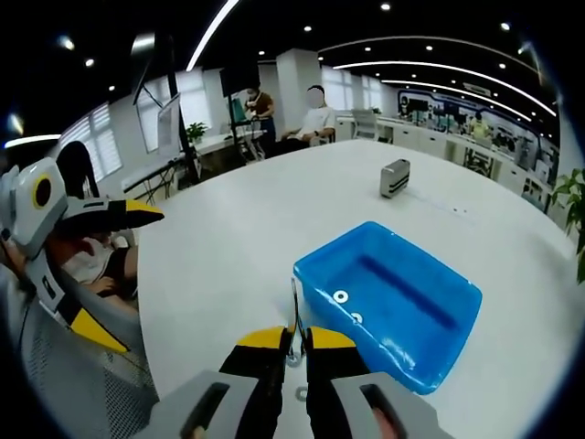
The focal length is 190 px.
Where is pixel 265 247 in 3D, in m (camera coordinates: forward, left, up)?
(0.294, 0.045, -0.022)

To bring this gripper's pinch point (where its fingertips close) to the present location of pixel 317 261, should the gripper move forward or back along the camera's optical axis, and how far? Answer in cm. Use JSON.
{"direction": "forward", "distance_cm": 6.9}

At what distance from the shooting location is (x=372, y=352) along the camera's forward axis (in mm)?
120

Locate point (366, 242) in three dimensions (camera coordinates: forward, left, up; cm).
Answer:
(23.2, -8.9, -1.2)

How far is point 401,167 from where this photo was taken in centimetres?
36.5

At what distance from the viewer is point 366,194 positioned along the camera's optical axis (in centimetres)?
40.5

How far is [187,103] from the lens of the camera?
9.670ft

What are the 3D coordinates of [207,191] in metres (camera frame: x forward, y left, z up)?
(0.533, 0.266, 0.125)

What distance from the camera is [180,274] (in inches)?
10.13

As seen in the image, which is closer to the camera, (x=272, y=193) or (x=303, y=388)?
(x=303, y=388)

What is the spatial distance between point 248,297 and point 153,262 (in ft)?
0.715

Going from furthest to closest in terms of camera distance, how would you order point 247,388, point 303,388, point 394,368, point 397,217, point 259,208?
point 259,208 > point 397,217 > point 303,388 > point 394,368 > point 247,388

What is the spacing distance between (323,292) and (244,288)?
119 mm

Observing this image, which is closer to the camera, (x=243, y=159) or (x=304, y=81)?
(x=243, y=159)

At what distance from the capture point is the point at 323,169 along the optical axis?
56.3cm

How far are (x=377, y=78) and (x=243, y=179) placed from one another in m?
6.854

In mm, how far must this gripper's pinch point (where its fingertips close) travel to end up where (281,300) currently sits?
91

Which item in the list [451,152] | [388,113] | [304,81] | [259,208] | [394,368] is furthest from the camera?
[388,113]

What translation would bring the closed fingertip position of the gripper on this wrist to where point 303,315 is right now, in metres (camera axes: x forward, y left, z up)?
(0.068, -0.006, -0.027)

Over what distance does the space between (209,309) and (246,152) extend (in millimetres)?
2266

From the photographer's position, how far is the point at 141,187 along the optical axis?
3123 millimetres

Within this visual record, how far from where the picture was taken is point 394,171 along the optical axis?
347 millimetres

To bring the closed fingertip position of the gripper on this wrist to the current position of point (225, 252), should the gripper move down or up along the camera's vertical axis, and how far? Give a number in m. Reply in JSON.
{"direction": "up", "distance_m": 0.030}

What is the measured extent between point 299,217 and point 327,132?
1.861 m

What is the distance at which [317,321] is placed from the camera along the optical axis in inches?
7.30

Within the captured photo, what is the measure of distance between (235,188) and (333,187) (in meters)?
0.266
